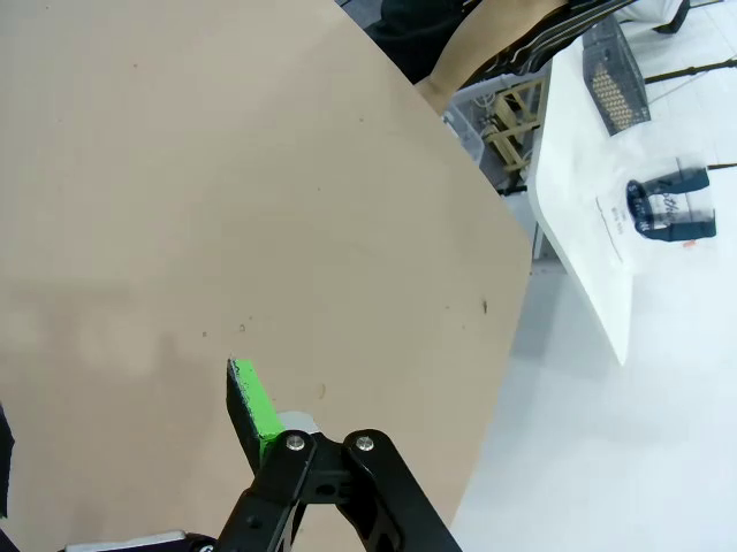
the surface at column 8, row 319 distance to camera: 0.21m
measured distance the surface at column 35, row 106 to the surface at column 8, row 319: 0.16m
the surface at column 35, row 106 camera range: 0.23m
depth of the surface at column 9, row 237: 0.22m
